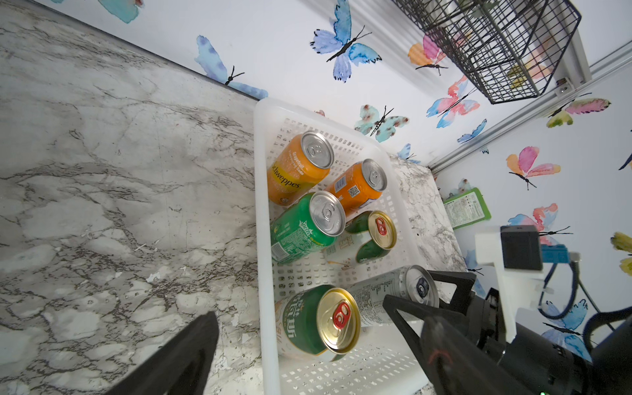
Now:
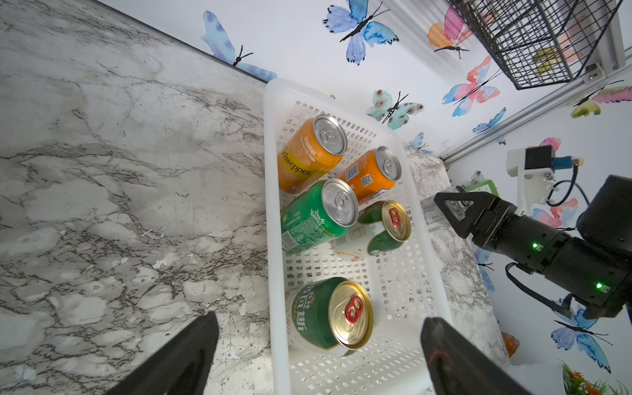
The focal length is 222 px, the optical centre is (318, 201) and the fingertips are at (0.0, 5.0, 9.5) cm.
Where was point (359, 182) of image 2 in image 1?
[347, 193]
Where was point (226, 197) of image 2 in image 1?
[219, 210]
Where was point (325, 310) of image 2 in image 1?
[313, 316]
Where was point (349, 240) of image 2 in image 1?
[338, 249]
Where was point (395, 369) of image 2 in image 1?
[384, 373]
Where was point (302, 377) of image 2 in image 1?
[294, 386]
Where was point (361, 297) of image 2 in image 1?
[349, 303]
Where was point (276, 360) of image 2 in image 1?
[265, 366]
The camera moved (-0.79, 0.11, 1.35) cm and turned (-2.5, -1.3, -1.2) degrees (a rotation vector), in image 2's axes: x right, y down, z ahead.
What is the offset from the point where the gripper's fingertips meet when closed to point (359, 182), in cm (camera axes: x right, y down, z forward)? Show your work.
Match in image 1: (347, 193)
Lens distortion: small
Without the rotation = (347, 193) rotated by (2.5, 1.3, 1.2) degrees = (352, 184)
Parallax in x = 352 - 359 = -7 px, too small to triangulate
Depth ~ 32.7 cm
Right of the camera ~ 6.0 cm
Down from the camera ~ -2.5 cm
From the fingertips = (right, down, depth) - fingertips = (6.0, -2.5, 32.7) - (0.0, 5.0, 9.5) = (6.0, -7.5, 23.2) cm
Between the fingers? no
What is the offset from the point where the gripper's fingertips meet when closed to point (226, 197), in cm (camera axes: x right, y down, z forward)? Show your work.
Match in image 1: (219, 210)
Lens distortion: small
Without the rotation = (219, 210) rotated by (2.5, 1.3, 1.2) degrees = (225, 198)
Parallax in x = 225 - 226 = -1 px, too small to triangulate
Depth ~ 29.7 cm
Right of the camera = (x - centre x) * depth / focal length = (226 - 318) * 29.7 / 222 = -12.3 cm
Down from the camera = (y - centre y) * depth / focal length = (197 - 201) * 29.7 / 222 = -0.5 cm
From the fingertips = (right, down, depth) - fingertips = (-12.3, -0.5, 29.7) - (0.0, 5.0, 9.5) = (-12.3, -5.5, 20.2) cm
Between the fingers? no
